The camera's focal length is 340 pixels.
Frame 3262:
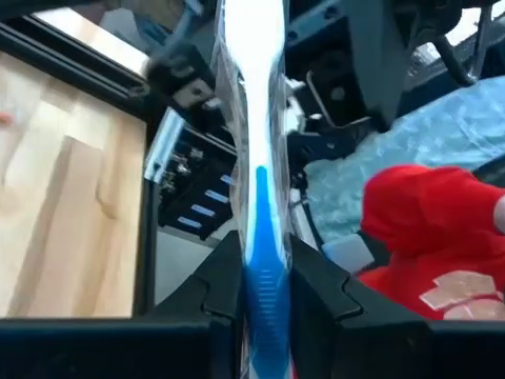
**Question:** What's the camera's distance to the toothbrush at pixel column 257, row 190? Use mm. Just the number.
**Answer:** 86

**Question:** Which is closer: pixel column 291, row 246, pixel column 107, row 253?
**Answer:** pixel column 291, row 246

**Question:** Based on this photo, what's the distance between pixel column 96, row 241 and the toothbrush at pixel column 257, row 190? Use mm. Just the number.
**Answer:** 274

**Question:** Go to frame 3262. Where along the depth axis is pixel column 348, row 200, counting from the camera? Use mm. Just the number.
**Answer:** 2394

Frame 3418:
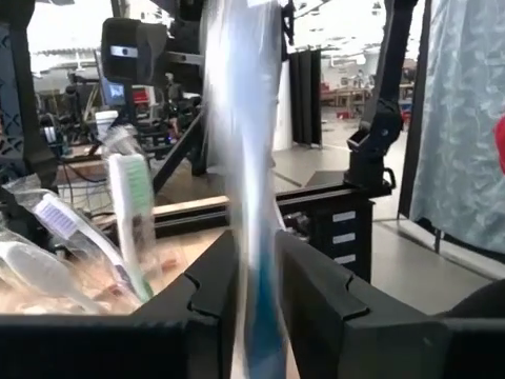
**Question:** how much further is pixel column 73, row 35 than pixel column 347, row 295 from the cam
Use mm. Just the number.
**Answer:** 3248

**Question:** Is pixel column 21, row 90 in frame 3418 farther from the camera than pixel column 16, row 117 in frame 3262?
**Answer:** Yes.

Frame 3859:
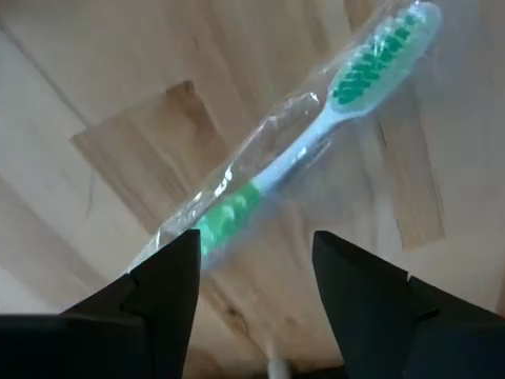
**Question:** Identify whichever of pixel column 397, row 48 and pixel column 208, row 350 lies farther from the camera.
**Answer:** pixel column 208, row 350

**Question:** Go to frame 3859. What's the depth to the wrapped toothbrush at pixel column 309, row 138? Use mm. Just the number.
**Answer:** 107

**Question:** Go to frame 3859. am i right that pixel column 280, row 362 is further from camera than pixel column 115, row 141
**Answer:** Yes.

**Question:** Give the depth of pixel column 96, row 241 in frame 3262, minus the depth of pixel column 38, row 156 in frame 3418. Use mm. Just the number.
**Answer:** -168

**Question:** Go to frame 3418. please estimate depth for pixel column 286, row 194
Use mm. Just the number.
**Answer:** 672

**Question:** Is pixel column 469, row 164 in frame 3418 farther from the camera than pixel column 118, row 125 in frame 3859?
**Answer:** Yes.

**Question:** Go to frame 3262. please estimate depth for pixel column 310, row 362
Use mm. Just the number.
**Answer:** 73

